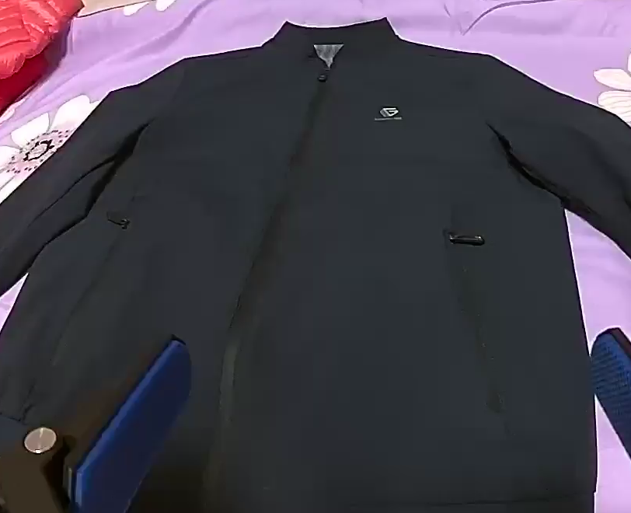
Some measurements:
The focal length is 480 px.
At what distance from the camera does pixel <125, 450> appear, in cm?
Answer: 8.6
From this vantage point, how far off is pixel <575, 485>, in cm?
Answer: 24.0
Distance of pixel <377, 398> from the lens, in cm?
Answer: 30.6
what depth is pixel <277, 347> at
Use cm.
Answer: 34.2
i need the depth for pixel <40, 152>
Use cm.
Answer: 61.7
